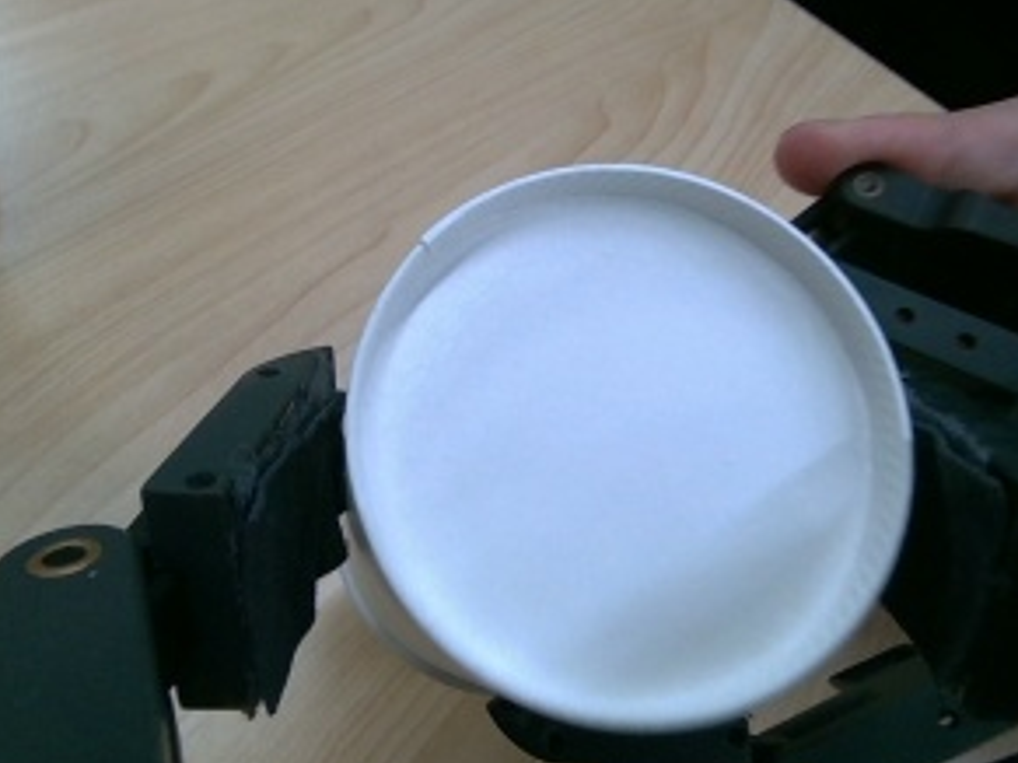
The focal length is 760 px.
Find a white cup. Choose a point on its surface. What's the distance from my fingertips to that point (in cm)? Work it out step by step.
Where the fingertips would meet: at (568, 439), depth: about 11.4 cm
White cup: at (631, 425), depth: about 8.8 cm
Ahead = object depth - fingertip depth = 8.8 - 11.4 = -2.6 cm
Right of the fingertips: about 0.5 cm
Down from the fingertips: about -0.3 cm
Straight-line distance = sqrt(ahead^2 + right^2 + down^2) = sqrt((-2.6)^2 + 0.5^2 + (-0.3)^2) = 2.7 cm
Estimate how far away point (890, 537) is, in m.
0.080
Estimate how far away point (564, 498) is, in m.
0.085
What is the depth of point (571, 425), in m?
0.088
